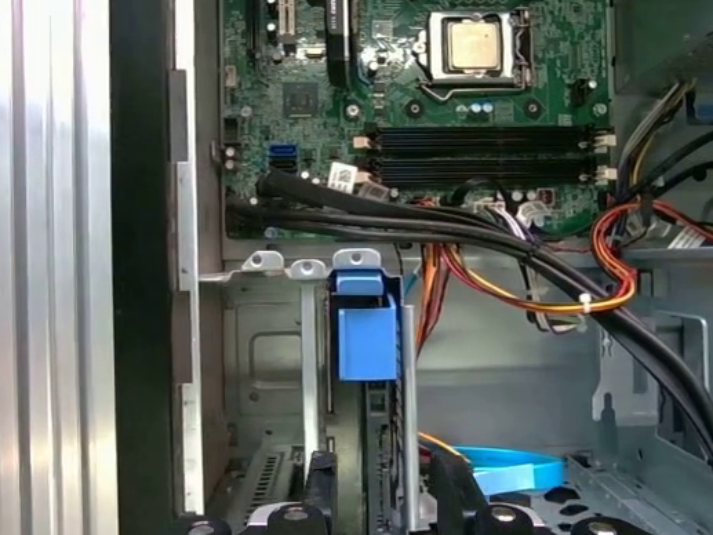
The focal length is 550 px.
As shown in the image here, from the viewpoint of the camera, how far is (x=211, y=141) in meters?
0.313

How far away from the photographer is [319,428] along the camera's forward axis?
20.3 centimetres

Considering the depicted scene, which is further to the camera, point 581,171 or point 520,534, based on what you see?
point 581,171

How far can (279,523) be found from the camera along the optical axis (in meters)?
0.104

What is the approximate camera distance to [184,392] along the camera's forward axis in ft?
0.611

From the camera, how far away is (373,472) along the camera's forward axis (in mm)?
203

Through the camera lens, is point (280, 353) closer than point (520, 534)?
No

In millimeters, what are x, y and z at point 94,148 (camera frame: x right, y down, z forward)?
(-169, -77, 349)

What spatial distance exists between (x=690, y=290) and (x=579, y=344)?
0.100m

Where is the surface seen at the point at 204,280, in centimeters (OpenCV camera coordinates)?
(-5.4, 0.5, 19.5)

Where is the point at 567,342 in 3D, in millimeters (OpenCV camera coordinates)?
(139, 50, 360)

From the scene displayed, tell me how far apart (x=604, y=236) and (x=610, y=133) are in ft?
0.209

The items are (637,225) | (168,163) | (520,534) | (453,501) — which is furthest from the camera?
(637,225)

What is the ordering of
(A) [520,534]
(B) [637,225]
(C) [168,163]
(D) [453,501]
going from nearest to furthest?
(A) [520,534], (D) [453,501], (C) [168,163], (B) [637,225]

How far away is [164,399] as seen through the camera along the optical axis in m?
0.180

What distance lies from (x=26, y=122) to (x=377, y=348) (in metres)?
0.293

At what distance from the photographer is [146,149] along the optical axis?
0.587 feet

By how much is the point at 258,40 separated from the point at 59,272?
0.636 ft

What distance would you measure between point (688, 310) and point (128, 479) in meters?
0.263

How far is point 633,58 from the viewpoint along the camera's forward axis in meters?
0.331

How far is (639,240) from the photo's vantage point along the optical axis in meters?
0.325

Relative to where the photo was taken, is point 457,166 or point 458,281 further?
point 458,281

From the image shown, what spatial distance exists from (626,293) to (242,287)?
0.727 feet
